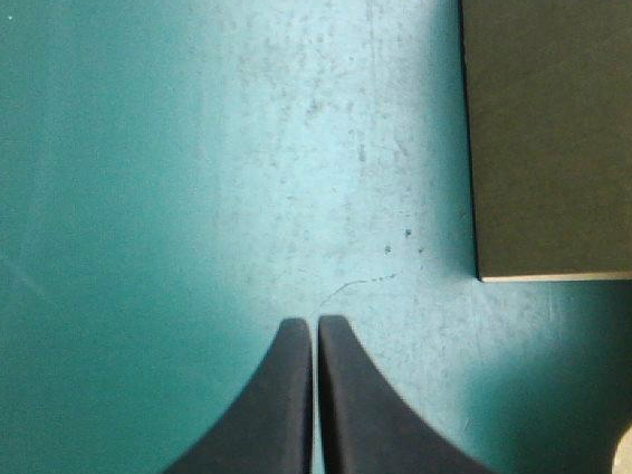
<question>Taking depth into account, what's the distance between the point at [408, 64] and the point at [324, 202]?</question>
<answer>8.6 centimeters</answer>
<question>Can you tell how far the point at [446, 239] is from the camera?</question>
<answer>27.7 centimeters</answer>
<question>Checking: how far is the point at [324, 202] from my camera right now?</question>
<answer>26.8 centimeters</answer>
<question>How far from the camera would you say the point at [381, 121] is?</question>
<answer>27.8 centimeters</answer>
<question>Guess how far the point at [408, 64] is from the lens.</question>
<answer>28.4 centimeters</answer>
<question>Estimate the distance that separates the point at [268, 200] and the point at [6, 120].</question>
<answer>12.3 centimeters</answer>
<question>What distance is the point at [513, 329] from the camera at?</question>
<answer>27.9 centimeters</answer>
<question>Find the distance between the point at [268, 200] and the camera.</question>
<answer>26.4 centimeters</answer>
